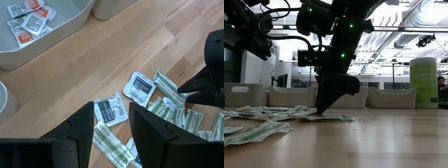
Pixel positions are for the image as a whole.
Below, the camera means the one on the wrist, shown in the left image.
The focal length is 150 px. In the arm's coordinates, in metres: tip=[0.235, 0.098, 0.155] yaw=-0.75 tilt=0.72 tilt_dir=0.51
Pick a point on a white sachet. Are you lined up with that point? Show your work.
White sachet: pixel (109, 109)
Going straight down, the gripper lands at: (81, 125)
Gap right in the picture ≈ 0.047 m
Gap up in the picture ≈ 0.027 m
Picture right, in the arm's axes = (cos(yaw), sin(yaw)) = (cos(-0.75), sin(-0.75)) = (0.732, -0.682)
Picture up, in the arm's axes = (-sin(yaw), cos(yaw)) = (0.682, 0.732)
Move = gap right × picture right + gap up × picture up = 0.047 × (0.732, -0.682) + 0.027 × (0.682, 0.732) = (0.053, -0.012) m
New position = tip + move = (0.235, 0.098) + (0.053, -0.012) = (0.288, 0.086) m
Distance to move = √(0.053² + (-0.012)²) = 0.054 m
Lined up (within 0.02 m)? 0.054 ≥ 0.02, so no
